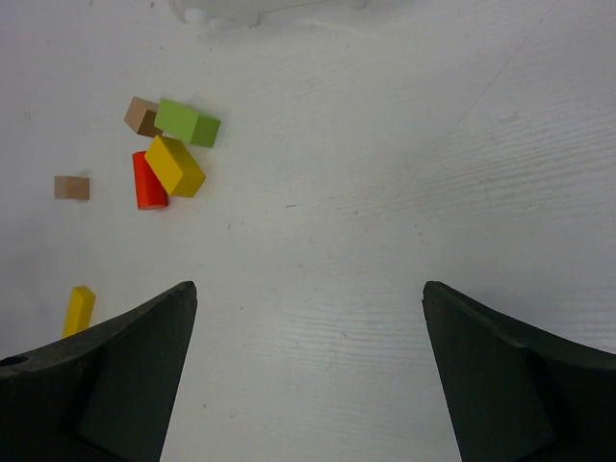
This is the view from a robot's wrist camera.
If the red bar at (152, 196) gets towed away from the middle of the image, which side goes first, right or left?
A: left B: right
Answer:
A
If this photo were turned upside down, would the plain block at (67, 187) show up to the right or left of the short yellow block at (180, 175)?
A: right B: left
Answer:
A
A puck slides from the plain block at (67, 187) horizontally toward the right border of the image. Will it go over the image's central vertical line?
A: no B: yes
Answer:
B
If the left half of the photo were blacked out, could you still see the short yellow block at (180, 175)?
A: no B: yes
Answer:
A
